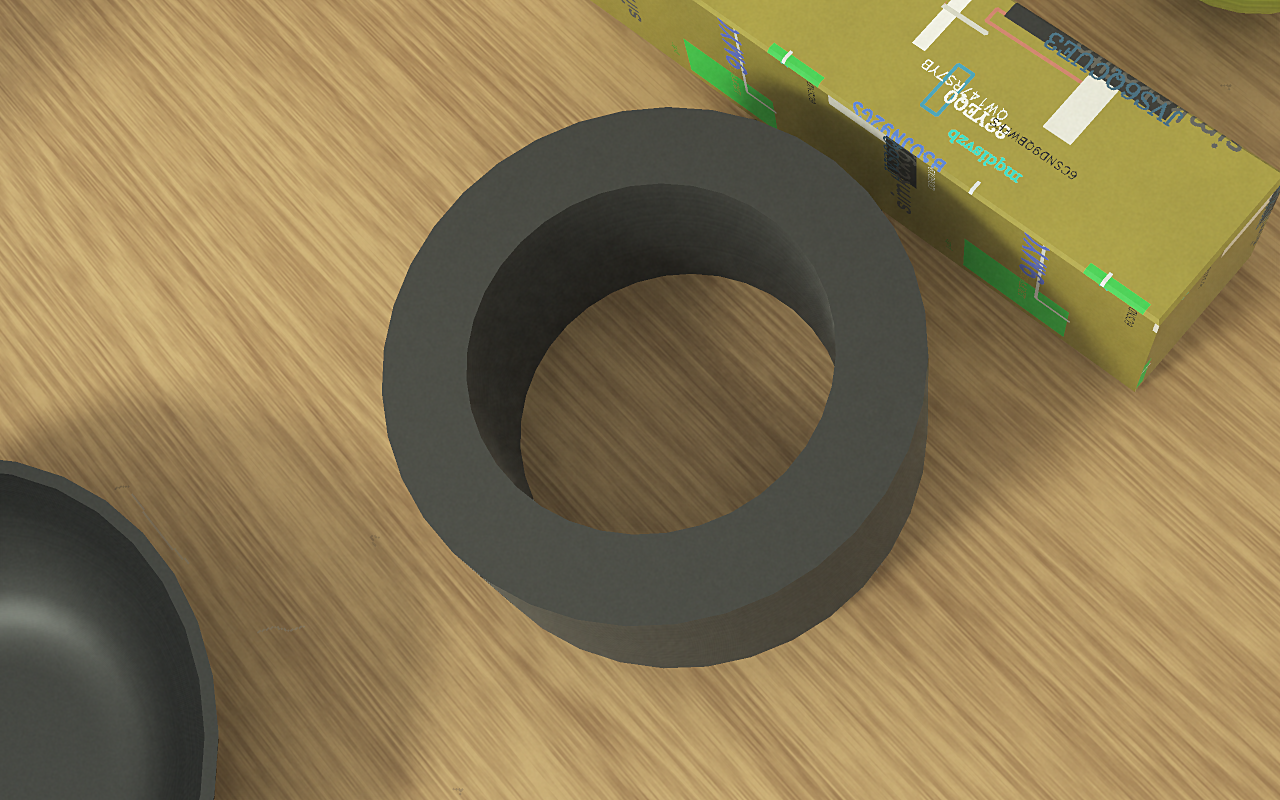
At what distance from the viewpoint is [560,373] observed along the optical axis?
38.1 cm

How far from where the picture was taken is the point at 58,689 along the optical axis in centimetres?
37.2

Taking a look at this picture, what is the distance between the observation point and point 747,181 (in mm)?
336

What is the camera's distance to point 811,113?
1.194 feet

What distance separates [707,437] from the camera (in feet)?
1.215

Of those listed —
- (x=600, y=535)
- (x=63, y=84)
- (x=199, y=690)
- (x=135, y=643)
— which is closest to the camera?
(x=600, y=535)

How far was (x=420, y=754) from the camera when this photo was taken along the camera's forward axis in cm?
35.7

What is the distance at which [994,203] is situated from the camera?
1.092 feet

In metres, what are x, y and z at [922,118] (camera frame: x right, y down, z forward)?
(0.060, -0.060, 0.342)

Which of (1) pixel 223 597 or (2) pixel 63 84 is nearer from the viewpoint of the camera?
(1) pixel 223 597

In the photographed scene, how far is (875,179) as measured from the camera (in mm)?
368

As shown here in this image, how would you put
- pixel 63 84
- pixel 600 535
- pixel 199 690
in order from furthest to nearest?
pixel 63 84 → pixel 199 690 → pixel 600 535

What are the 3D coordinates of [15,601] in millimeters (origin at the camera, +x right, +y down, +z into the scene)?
(-146, 47, 377)

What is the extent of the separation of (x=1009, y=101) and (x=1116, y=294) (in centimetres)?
4.8

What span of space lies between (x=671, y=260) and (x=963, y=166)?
0.074 m

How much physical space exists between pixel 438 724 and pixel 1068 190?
0.178 m

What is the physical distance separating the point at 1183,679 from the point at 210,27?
293mm

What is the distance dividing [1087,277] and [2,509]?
0.244 m

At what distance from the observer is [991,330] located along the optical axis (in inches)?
14.47

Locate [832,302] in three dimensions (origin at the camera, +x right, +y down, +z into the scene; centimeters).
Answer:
(3.9, -2.0, 32.4)

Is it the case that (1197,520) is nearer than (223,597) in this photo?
Yes

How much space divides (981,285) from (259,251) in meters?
0.178
